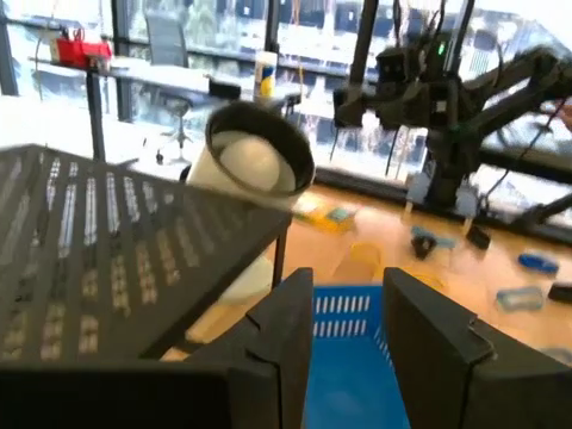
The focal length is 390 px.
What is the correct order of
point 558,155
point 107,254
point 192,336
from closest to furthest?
point 107,254, point 192,336, point 558,155

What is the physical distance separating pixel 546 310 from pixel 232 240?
0.439m

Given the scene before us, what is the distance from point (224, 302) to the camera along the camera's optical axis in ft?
1.340

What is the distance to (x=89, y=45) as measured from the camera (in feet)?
8.128

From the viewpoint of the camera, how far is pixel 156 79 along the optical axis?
7.864ft

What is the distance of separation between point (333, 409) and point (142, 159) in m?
3.039

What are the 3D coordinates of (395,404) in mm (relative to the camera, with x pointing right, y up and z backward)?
(89, -156, -308)

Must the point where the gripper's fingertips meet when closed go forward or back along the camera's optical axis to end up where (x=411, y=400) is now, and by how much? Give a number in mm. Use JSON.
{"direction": "back", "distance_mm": 27}

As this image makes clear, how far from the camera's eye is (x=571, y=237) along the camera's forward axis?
2.110 ft

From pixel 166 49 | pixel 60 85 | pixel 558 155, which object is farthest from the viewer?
pixel 60 85

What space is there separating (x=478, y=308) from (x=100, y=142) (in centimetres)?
309.0

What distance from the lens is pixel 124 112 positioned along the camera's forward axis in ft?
12.006

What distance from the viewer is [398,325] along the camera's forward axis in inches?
3.48

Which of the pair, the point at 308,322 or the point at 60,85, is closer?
the point at 308,322

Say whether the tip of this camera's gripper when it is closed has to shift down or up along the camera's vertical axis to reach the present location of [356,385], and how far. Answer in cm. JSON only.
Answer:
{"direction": "down", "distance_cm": 12.5}

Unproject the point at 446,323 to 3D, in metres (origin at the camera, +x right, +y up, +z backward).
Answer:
(0.030, -0.020, -0.070)

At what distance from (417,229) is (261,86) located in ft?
5.686

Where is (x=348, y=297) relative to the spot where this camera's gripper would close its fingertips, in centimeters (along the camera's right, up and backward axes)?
(4.3, -5.9, -25.8)

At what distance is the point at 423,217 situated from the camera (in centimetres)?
68.1

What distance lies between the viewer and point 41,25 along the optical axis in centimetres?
354.6

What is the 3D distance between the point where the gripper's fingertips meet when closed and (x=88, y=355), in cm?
9.1

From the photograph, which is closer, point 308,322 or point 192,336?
point 308,322

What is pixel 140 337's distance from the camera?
0.469 ft

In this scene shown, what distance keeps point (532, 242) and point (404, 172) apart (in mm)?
315

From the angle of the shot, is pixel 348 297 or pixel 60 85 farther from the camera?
pixel 60 85

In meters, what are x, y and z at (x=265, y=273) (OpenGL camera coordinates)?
(-0.024, -0.068, -0.449)

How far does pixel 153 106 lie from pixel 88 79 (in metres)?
0.767
